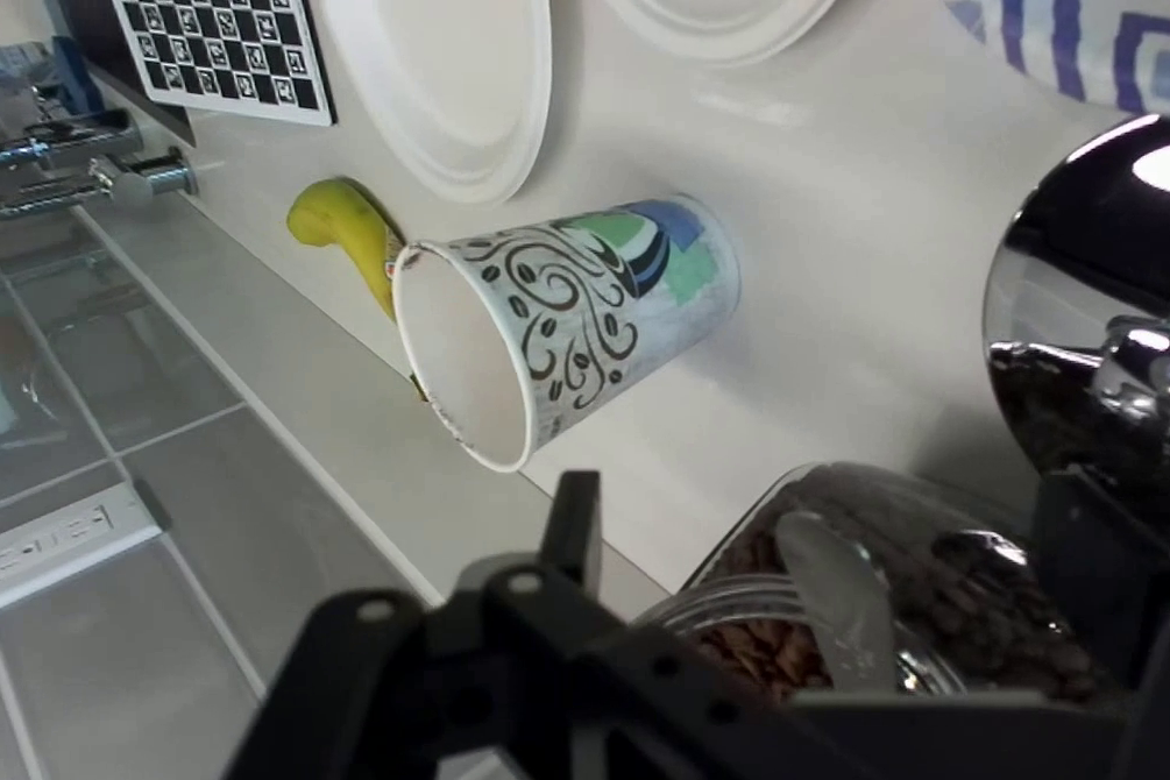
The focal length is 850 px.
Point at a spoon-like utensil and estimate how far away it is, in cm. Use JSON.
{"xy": [837, 588], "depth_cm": 18.9}
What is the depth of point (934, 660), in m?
0.19
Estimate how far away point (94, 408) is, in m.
0.69
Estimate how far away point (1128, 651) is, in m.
0.13
